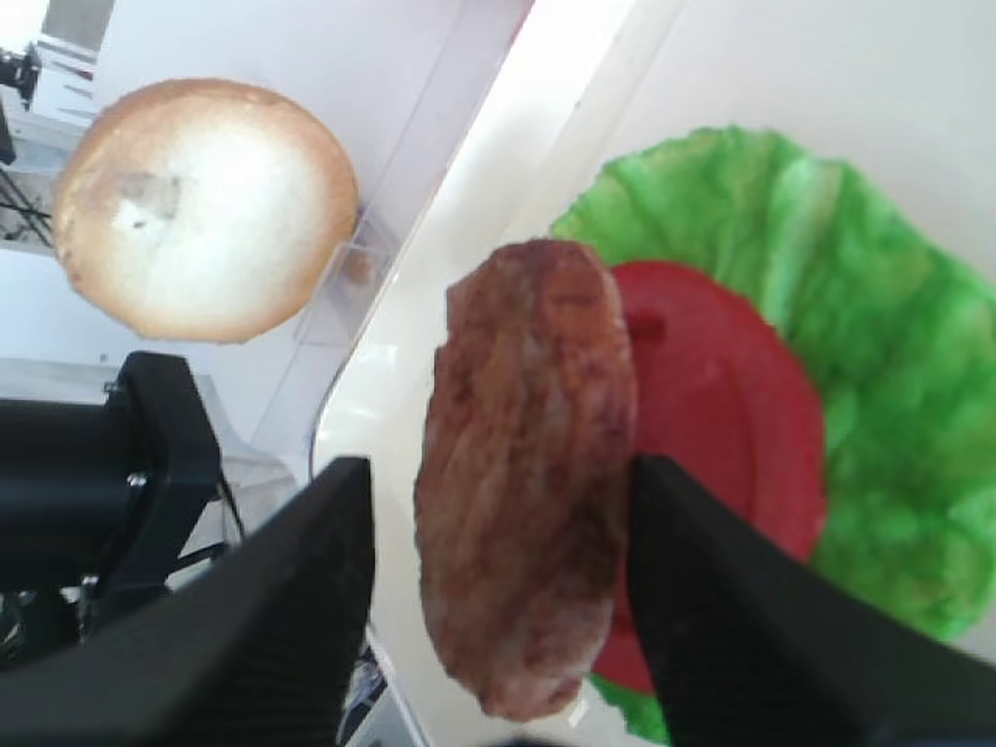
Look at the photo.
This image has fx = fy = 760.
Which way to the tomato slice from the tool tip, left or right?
From the hand's current position, the tomato slice is to the right.
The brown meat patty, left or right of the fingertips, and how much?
The side offset from the fingertips to the brown meat patty works out to 4 millimeters to the right.
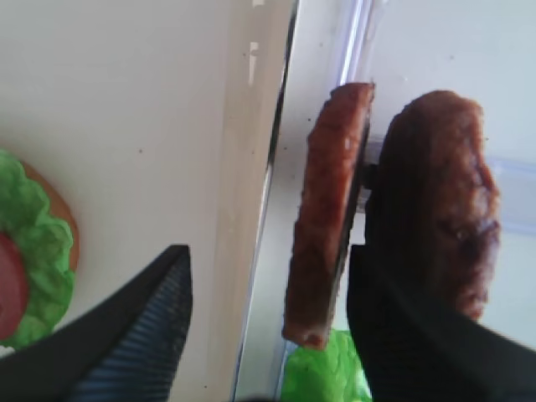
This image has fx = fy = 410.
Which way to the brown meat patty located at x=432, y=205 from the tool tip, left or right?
From the hand's current position, the brown meat patty located at x=432, y=205 is to the right.
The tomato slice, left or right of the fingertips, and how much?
The side offset from the fingertips to the tomato slice works out to 118 millimeters to the left.
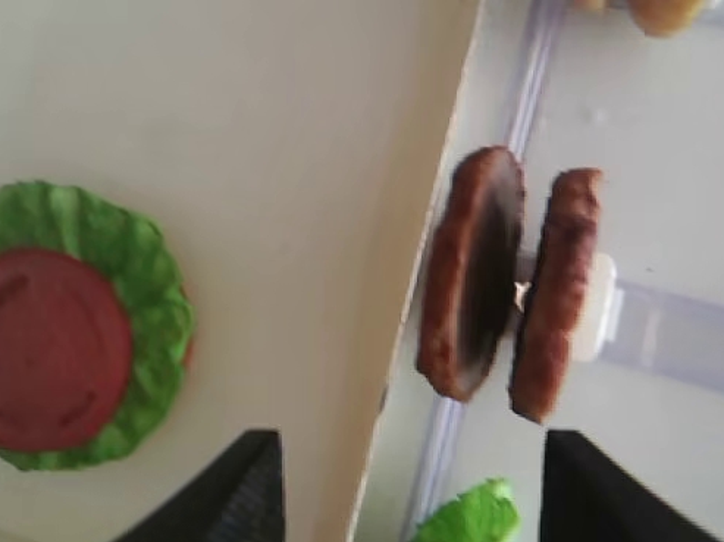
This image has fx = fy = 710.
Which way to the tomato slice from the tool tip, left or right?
From the hand's current position, the tomato slice is to the left.
